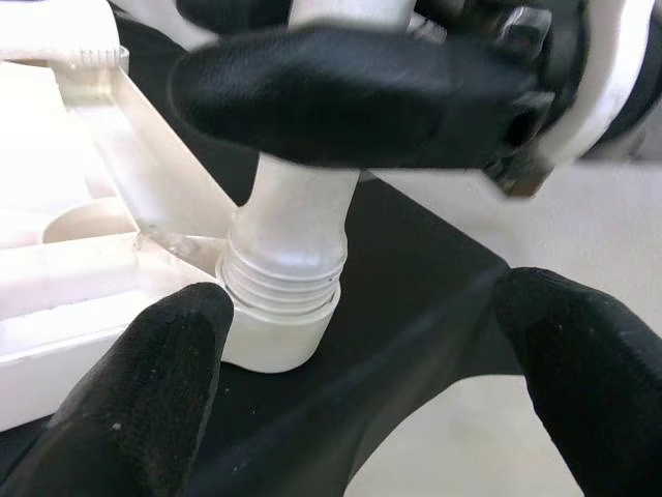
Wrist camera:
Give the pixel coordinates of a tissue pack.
I don't see any tissue pack in this image.
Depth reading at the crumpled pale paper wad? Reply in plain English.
No crumpled pale paper wad in view, so I can't say.
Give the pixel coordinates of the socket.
column 280, row 331
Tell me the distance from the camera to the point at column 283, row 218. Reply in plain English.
Measured from the camera, the point at column 283, row 218 is 18.4 centimetres away.
